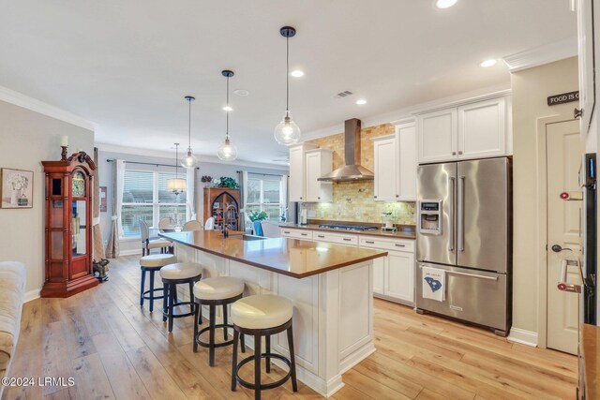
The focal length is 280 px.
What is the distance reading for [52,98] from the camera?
3850 millimetres

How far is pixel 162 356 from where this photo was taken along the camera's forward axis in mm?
2451

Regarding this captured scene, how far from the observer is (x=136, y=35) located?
93.2 inches

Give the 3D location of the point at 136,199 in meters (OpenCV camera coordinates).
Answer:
(-4.29, -0.02, 7.27)

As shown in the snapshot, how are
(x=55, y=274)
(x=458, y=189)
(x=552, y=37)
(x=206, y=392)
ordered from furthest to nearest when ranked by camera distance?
(x=55, y=274) → (x=458, y=189) → (x=552, y=37) → (x=206, y=392)

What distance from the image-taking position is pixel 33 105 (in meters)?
3.92

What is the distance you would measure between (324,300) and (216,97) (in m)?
3.10

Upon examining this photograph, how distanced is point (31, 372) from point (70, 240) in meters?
2.53

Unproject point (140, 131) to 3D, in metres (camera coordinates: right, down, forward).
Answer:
(-3.21, -1.37, 5.57)

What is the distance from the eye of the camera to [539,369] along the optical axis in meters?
2.28

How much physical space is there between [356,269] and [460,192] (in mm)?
1684

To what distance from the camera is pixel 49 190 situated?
410cm

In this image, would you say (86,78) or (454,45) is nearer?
(454,45)

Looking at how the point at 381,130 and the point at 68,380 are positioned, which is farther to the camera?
the point at 381,130

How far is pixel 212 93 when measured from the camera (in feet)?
12.0

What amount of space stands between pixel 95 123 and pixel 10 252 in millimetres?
2480

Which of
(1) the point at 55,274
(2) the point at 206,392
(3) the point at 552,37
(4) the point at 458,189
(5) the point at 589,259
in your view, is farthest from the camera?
(1) the point at 55,274

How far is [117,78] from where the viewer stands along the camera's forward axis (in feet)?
10.5

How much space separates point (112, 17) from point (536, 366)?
4.42m

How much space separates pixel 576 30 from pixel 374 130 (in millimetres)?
2661

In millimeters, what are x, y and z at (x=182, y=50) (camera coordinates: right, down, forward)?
(-1104, -1407, 2604)

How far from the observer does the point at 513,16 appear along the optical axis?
215cm
